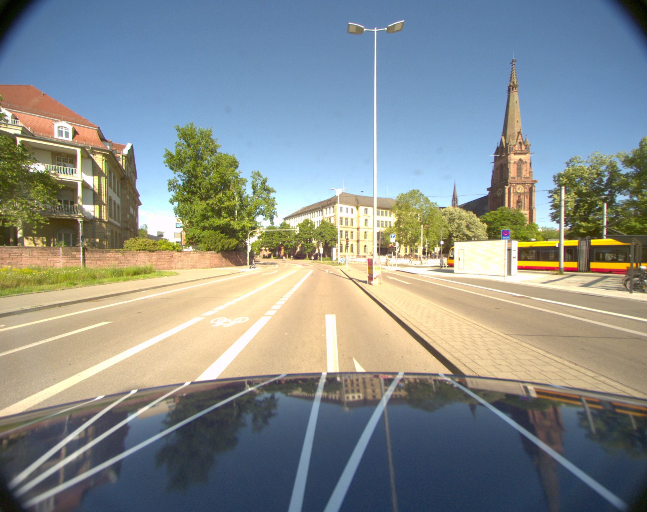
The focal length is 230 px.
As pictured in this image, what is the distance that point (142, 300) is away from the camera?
964cm

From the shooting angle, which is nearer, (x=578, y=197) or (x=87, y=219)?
(x=87, y=219)

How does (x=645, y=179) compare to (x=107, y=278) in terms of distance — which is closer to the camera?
(x=107, y=278)

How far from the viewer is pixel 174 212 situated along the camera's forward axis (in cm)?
3445

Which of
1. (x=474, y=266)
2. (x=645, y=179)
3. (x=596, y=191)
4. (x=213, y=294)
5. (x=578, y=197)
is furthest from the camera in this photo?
(x=578, y=197)

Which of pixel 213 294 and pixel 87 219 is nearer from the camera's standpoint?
pixel 213 294

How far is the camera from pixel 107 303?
9.22m

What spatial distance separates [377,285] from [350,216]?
70.7m

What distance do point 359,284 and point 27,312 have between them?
12365 mm

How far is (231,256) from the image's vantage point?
3430 centimetres

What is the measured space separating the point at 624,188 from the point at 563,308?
55.1 meters

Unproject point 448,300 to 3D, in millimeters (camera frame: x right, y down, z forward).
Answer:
(4632, 1563, 8512)

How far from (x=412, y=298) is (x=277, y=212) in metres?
30.2

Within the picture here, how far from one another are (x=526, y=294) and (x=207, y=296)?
14318mm

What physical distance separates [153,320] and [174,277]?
1315cm

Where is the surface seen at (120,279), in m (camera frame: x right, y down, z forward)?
(-13.16, 1.34, 14.64)

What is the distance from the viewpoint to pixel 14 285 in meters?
10.4

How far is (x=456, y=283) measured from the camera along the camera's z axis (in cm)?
1408

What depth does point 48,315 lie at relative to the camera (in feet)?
23.8

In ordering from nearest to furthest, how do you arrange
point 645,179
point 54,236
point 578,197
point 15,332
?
1. point 15,332
2. point 54,236
3. point 645,179
4. point 578,197

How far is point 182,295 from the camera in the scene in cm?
1066

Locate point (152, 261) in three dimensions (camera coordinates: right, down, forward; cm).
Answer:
(-1825, 30, 2405)

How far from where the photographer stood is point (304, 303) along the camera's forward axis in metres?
8.23
